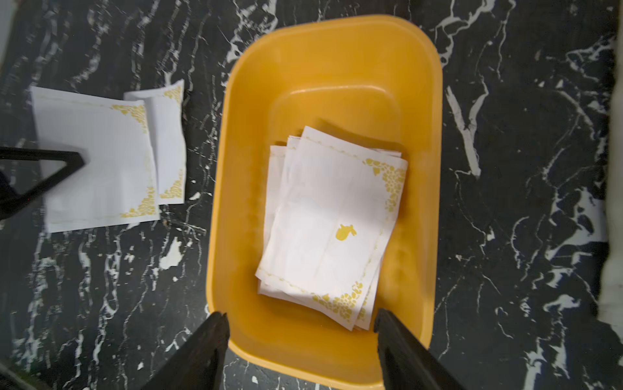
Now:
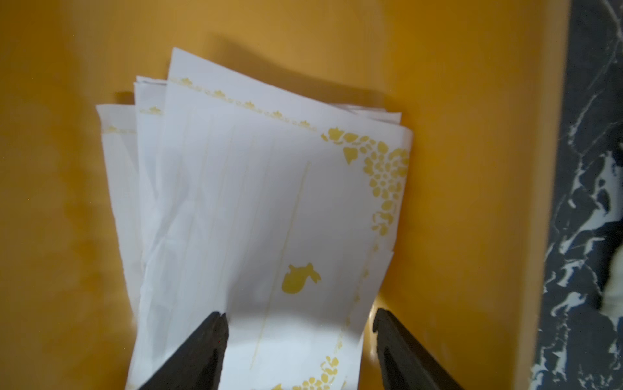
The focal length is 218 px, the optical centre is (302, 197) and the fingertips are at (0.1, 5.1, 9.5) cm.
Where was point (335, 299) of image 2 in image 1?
[363, 247]
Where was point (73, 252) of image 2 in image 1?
[246, 203]
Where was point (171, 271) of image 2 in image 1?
[289, 214]
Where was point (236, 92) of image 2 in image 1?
[326, 142]
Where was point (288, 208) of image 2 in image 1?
[345, 192]
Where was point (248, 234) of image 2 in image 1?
[325, 201]
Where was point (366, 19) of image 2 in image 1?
[393, 110]
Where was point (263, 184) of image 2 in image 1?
[334, 180]
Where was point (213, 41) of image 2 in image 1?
[319, 121]
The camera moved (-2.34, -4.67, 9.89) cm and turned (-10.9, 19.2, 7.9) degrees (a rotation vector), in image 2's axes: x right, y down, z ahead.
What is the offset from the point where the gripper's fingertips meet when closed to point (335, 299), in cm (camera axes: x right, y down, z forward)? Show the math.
Match in image 1: (363, 247)
Lens distortion: small
Corrected for the turn = (363, 247) rotated by (10.9, -19.2, -7.9) degrees = (291, 200)
Disparity in y = 200 − 299 = -99 px
Pixels from centre = 200 − 197 = 3 px
Depth = (focal length × move down − pixels from centre × move ahead) / disparity = (218 × (-4.67) − 3 × 9.89) / (-99) = (-1018.06 − 29.67) / (-99) = -1047.73 / (-99) = 10.6 cm
Right of the camera ≈ 1.6 cm
Down from the camera ≈ 4.6 cm
Offset = (right, down, depth) − fingertips = (1.6, 4.6, 10.6) − (0.1, 5.1, 9.5) = (1.5, -0.5, 1.1) cm
Is that point where the fingertips would close? maybe
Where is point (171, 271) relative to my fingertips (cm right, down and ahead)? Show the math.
Match in image 1: (289, 214)
Lens distortion: small
Corrected for the turn = (289, 214) rotated by (10.9, -19.2, -7.9) degrees = (211, 179)
Disparity in y = 179 − 271 = -92 px
Pixels from centre = 179 − 197 = -18 px
Depth = (focal length × move down − pixels from centre × move ahead) / disparity = (218 × (-4.67) − (-18) × 9.89) / (-92) = (-1018.06 − (-178.02)) / (-92) = -840.04 / (-92) = 9.1 cm
Right of the camera ≈ -5.5 cm
Down from the camera ≈ 2.9 cm
Offset = (right, down, depth) − fingertips = (-5.5, 2.9, 9.1) − (0.1, 5.1, 9.5) = (-5.6, -2.2, -0.4) cm
Is that point where the fingertips would close? no
